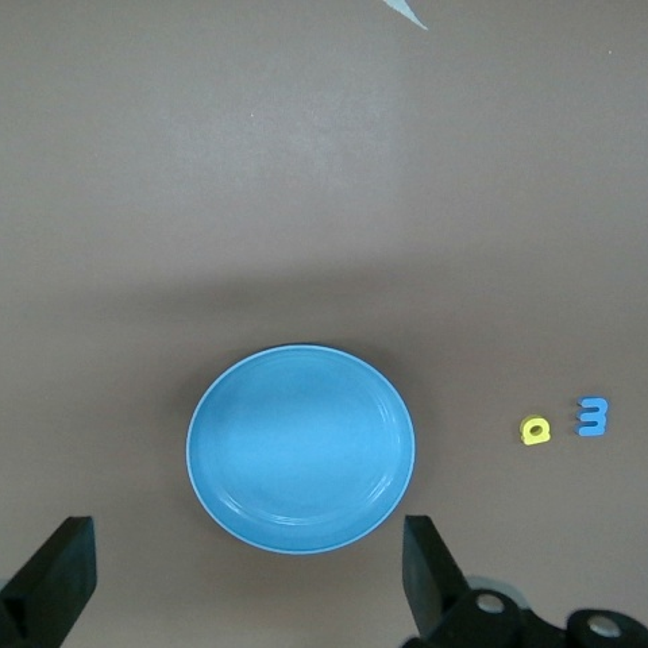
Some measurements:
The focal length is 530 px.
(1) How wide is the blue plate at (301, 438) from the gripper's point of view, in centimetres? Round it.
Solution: Something like 19 cm.
